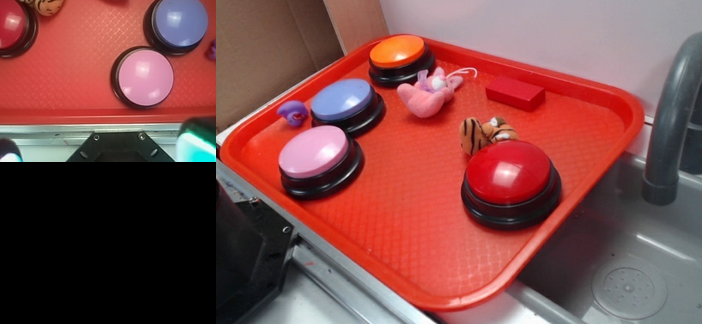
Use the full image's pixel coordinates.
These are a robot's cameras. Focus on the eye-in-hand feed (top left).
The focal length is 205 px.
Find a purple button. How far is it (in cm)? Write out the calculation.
Position in the image: (180, 20)
Edge pixels: (151, 23), (207, 23)
Apparent span = 207 - 151 = 56 px
True span ≈ 7.5 cm
Distance from the camera = focal length · true span / apparent span = 205 · 7.5 / 56 = 27.5 cm
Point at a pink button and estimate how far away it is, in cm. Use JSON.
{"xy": [146, 76], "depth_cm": 26.5}
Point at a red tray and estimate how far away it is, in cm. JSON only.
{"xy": [81, 92], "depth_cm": 29.4}
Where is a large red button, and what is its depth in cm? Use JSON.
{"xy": [1, 25], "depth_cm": 26.5}
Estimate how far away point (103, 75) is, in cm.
29.6
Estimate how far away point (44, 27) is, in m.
0.296
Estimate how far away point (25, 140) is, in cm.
28.9
